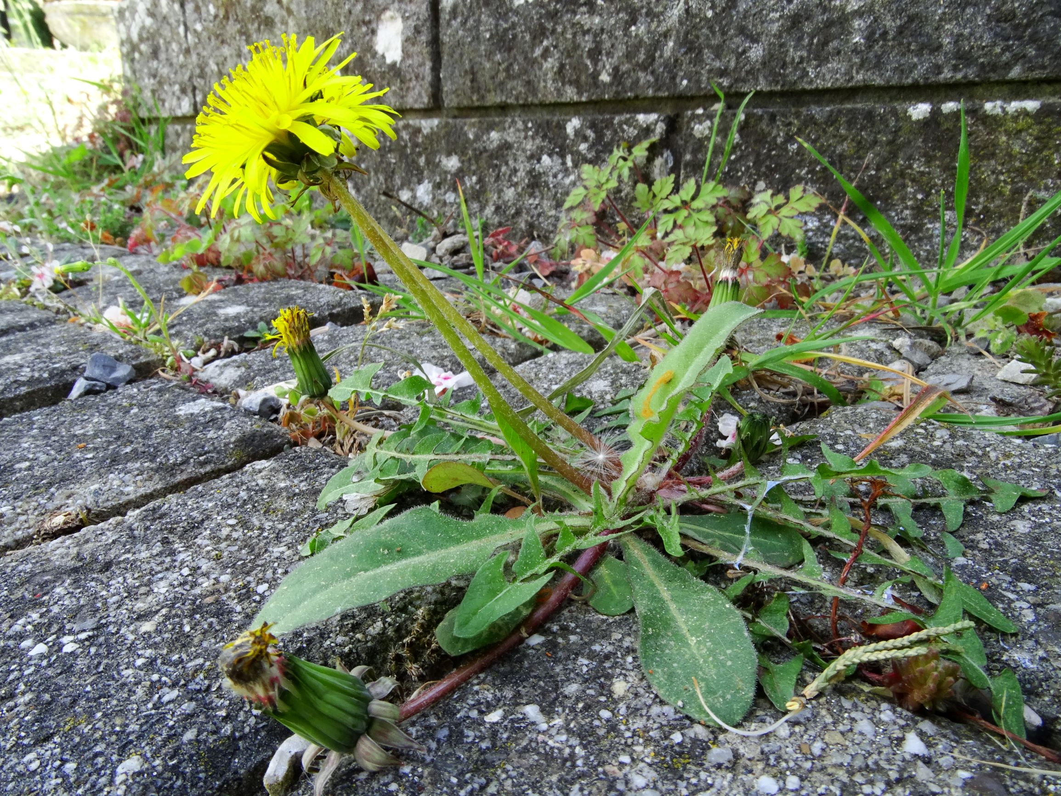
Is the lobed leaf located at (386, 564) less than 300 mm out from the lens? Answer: Yes
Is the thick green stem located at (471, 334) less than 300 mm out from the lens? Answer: Yes
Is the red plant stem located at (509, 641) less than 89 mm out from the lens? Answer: No
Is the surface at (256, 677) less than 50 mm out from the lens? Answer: No
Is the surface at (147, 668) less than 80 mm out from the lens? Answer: No
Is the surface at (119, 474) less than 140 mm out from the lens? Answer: No
